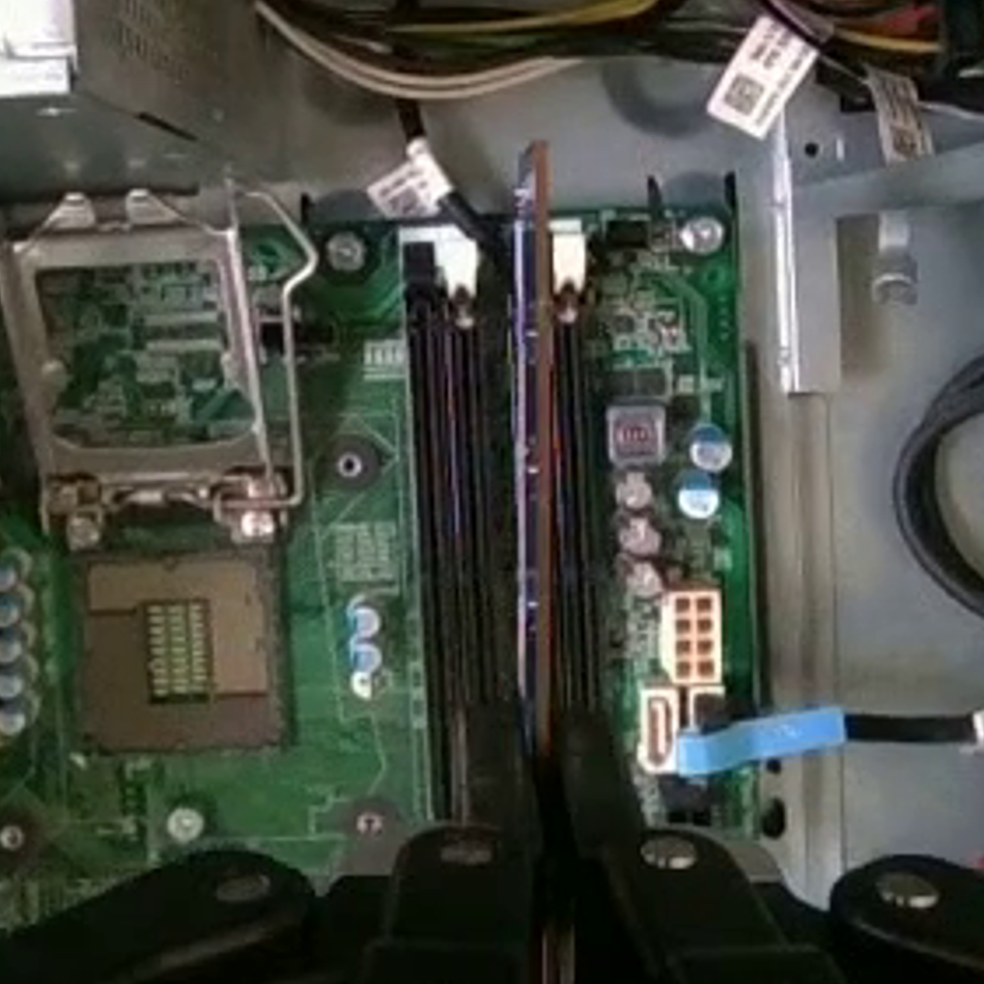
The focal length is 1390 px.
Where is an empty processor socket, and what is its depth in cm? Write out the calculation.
Position in the image: (169, 642)
Edge pixels: (86, 656), (279, 649)
Size in pixels = √((279 - 86)² + (656 - 649)²) = 193 px
Actual size ≈ 4.0 cm
Distance = focal length × actual size / size in pixels = 1390 × 4.0 / 193 = 28.8 cm
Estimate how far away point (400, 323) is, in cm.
28.1
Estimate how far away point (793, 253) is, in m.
0.284
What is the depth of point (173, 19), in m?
0.190
